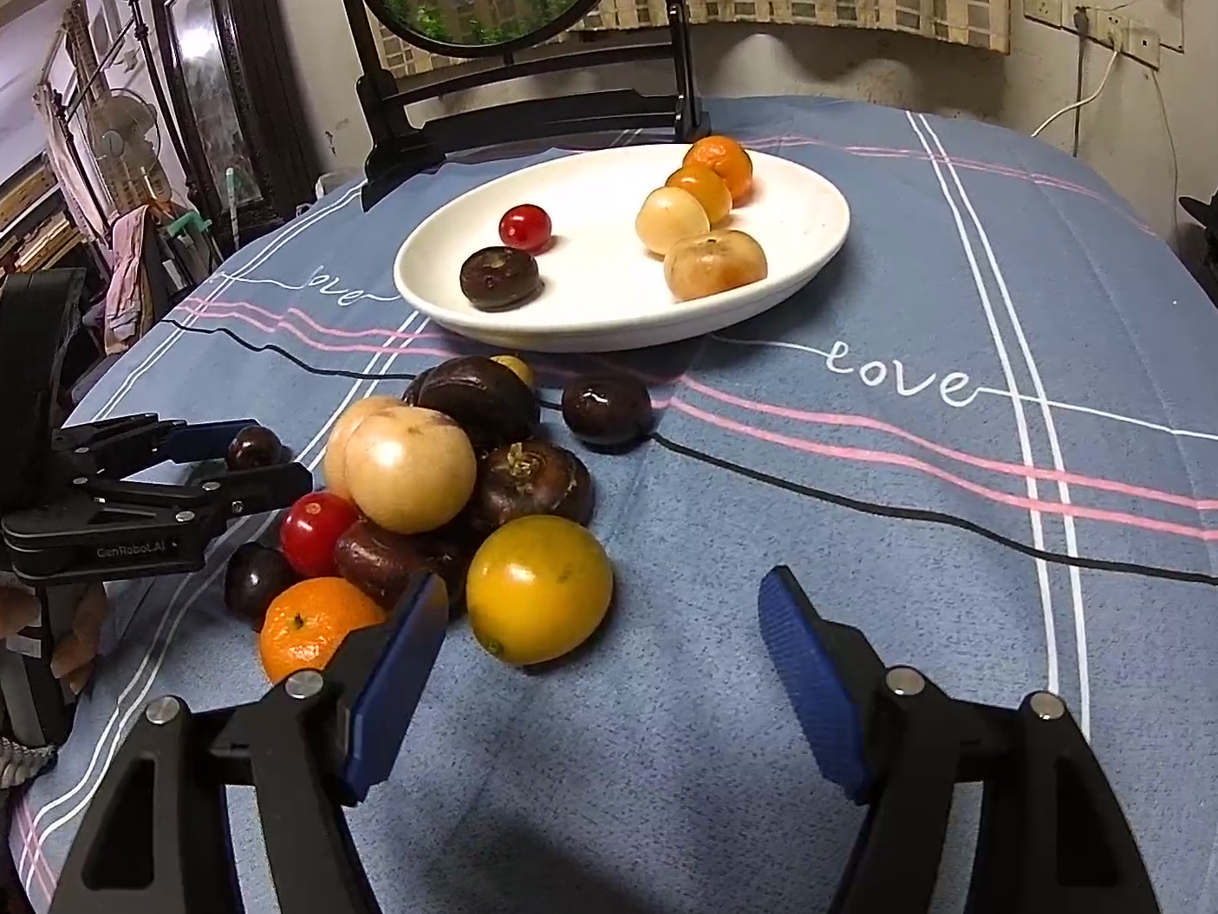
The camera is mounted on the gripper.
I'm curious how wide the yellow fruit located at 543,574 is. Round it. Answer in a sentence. I'd estimate 4 centimetres.
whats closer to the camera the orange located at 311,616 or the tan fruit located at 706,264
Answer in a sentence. The orange is the nearer one.
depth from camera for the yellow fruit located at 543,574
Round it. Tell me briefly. Around 13 centimetres.
